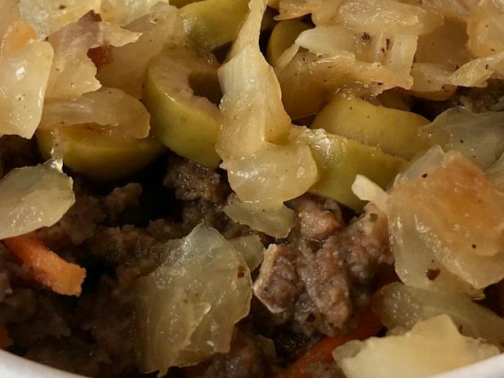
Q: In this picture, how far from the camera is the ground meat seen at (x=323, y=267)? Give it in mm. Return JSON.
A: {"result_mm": 127}
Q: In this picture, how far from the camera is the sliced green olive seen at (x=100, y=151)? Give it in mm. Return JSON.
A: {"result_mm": 138}
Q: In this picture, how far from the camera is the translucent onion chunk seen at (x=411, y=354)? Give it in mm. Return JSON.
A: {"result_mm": 118}
